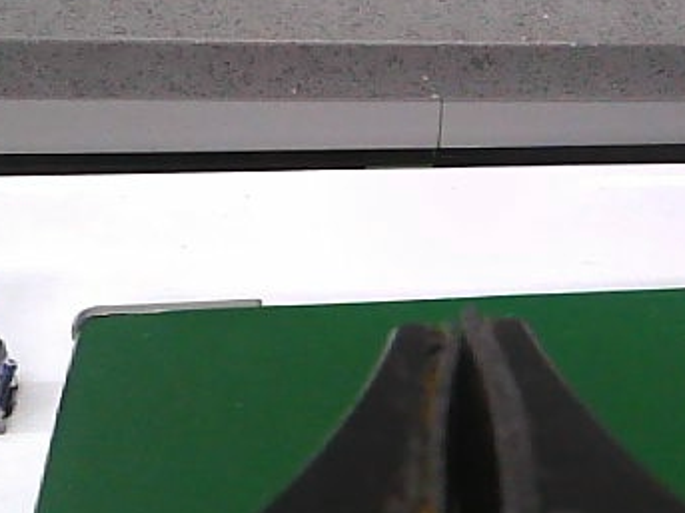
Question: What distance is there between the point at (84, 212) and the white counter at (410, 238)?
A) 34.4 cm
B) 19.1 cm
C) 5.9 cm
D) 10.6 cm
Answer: B

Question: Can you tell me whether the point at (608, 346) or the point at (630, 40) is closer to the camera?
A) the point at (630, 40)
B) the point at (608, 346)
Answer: B

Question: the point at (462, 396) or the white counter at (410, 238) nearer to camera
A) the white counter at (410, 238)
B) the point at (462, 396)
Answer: B

